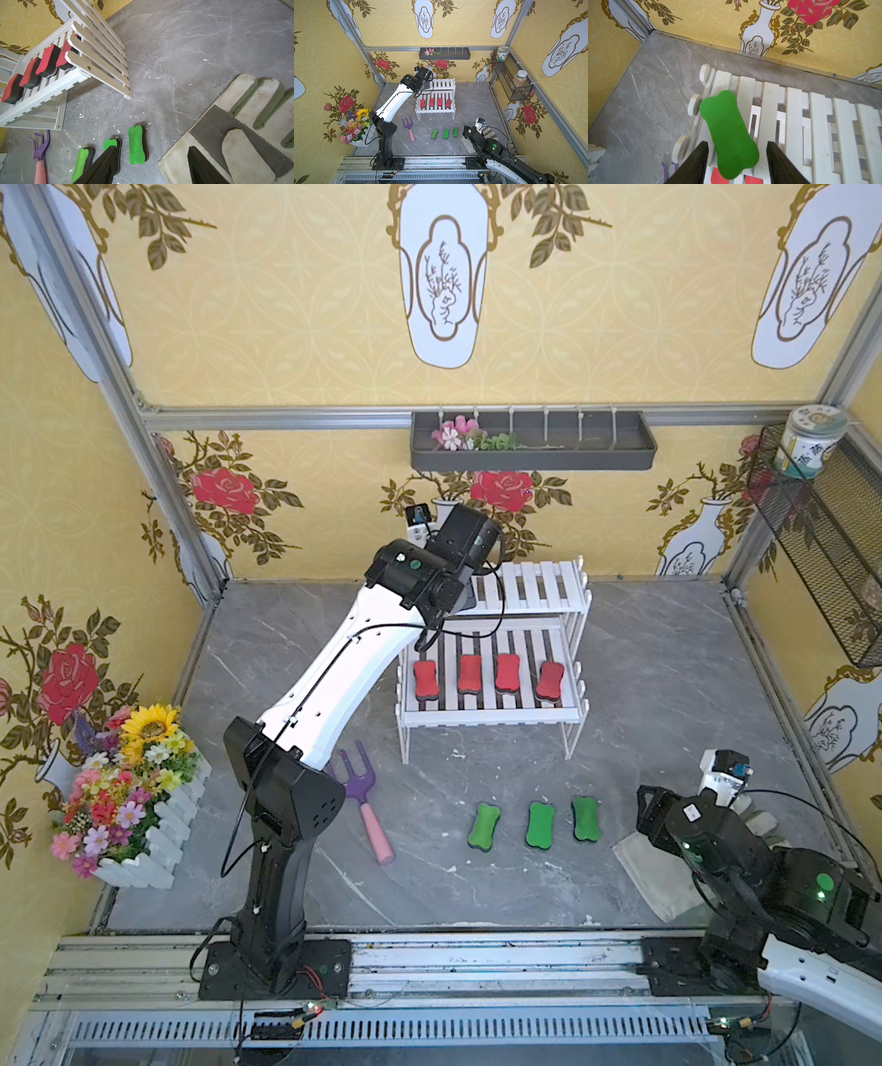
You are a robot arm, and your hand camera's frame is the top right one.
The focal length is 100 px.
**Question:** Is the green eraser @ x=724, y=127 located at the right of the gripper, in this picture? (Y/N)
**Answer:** N

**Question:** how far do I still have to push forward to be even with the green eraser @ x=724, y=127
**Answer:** 1.0 centimeters

